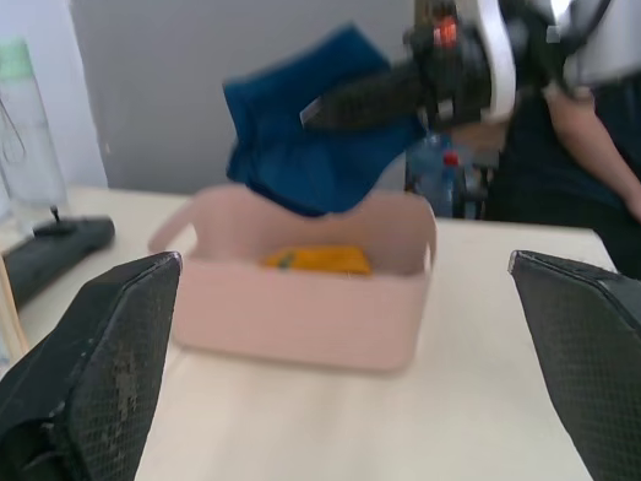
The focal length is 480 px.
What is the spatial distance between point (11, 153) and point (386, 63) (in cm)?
52.6

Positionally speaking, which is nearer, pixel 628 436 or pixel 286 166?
pixel 628 436

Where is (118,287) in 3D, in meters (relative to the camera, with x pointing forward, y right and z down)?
(0.075, -0.032, 0.007)

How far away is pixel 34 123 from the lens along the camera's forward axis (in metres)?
0.583

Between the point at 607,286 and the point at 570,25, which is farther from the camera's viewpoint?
the point at 570,25

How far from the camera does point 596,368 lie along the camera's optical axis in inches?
3.03

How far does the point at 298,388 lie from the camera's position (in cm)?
38.0

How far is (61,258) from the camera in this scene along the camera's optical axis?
53.4cm

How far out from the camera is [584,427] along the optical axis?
8.1 centimetres

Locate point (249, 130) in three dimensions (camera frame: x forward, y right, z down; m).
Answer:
(0.275, -0.042, -0.063)

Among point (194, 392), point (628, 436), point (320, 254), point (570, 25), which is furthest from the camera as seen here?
point (320, 254)

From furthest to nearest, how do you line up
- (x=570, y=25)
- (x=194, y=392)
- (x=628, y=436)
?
(x=194, y=392), (x=570, y=25), (x=628, y=436)

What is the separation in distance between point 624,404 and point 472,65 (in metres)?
0.214

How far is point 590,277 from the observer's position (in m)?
0.079

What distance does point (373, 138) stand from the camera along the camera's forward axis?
0.279 metres

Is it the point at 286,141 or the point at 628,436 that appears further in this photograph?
the point at 286,141

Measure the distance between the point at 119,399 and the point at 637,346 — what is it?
0.237 feet

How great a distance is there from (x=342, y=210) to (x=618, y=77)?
0.167 meters

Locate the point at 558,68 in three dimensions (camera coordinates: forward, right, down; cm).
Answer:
(26.8, 13.2, -9.6)

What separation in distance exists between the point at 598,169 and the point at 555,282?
3.808 feet

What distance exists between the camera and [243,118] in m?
0.271

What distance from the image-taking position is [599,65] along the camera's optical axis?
0.262 meters

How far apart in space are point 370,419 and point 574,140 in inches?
37.37
